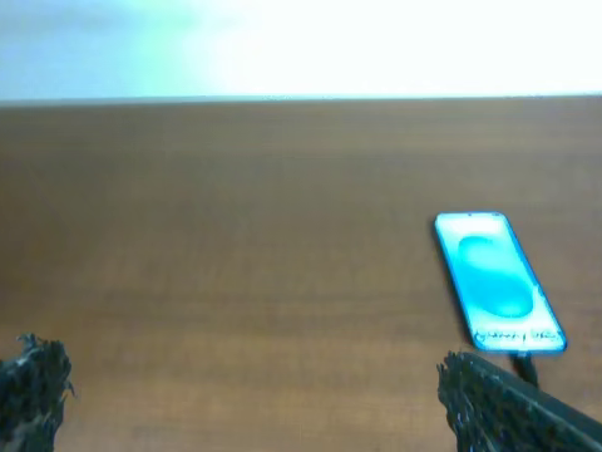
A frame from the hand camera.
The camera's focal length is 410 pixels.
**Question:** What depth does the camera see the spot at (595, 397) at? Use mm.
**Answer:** 338 mm

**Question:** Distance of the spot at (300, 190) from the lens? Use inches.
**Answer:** 19.9 in

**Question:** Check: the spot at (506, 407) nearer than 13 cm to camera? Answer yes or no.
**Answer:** yes

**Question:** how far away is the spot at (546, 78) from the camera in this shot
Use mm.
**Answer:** 652 mm

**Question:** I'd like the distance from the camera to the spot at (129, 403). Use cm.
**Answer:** 31.9 cm

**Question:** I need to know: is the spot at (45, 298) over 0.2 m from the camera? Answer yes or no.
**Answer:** yes

